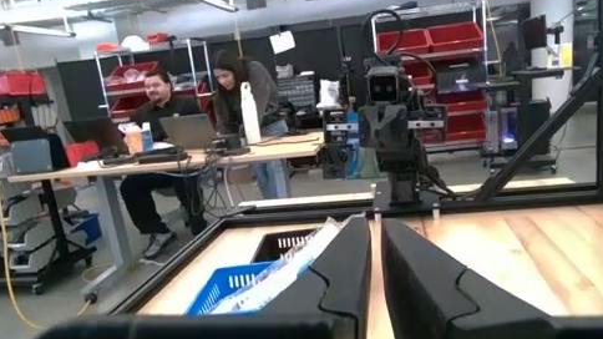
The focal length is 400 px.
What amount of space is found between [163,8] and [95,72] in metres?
1.125

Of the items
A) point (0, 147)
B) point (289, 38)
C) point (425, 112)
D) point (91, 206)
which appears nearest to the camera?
point (425, 112)

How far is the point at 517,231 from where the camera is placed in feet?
1.991

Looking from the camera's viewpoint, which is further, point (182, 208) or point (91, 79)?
point (91, 79)

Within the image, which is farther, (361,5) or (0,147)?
(361,5)

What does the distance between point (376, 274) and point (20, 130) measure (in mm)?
2561

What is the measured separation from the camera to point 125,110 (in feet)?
16.326

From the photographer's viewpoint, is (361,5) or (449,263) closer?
(449,263)

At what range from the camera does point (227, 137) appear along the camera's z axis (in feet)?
7.450

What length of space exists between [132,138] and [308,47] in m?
2.342

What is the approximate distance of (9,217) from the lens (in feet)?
8.480

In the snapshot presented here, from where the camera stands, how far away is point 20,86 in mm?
2541

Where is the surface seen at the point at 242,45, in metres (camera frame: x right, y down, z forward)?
(-0.659, -1.404, 4.648)

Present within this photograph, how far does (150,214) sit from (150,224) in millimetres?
80

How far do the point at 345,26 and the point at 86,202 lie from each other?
9.788 ft

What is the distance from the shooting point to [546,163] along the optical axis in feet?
11.907

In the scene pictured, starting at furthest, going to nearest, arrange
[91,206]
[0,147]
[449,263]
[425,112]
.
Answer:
[91,206]
[0,147]
[425,112]
[449,263]

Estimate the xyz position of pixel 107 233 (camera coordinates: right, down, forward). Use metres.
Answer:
(-1.280, 0.427, 2.805)

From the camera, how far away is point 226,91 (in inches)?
104.55

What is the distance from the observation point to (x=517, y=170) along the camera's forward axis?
26.78 inches

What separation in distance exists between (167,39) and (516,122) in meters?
3.940

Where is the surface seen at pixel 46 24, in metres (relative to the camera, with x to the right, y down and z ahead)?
(-2.957, -1.695, 4.970)

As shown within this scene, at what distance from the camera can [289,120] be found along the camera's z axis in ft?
9.115
